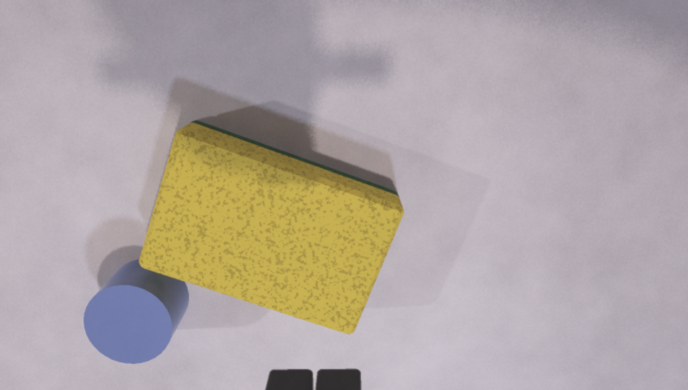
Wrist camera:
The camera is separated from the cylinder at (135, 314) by 24.7 cm.
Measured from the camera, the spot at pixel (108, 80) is 24.7 cm away.
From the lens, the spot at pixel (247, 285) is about 24.7 cm away.
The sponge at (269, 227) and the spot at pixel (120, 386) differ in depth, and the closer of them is the sponge at (269, 227).
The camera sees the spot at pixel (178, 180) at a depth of 23.4 cm.
